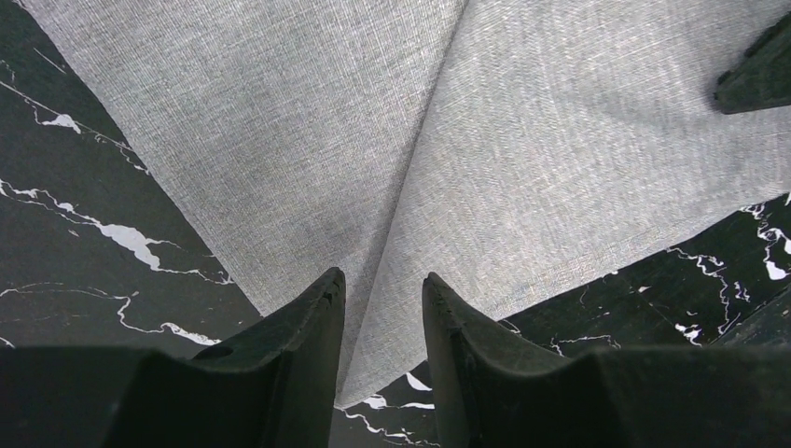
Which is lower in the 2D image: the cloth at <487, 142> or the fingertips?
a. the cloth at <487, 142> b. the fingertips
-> b.
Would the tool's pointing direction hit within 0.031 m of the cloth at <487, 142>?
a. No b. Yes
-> a.
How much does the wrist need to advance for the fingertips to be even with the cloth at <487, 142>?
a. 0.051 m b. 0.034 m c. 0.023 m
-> a.
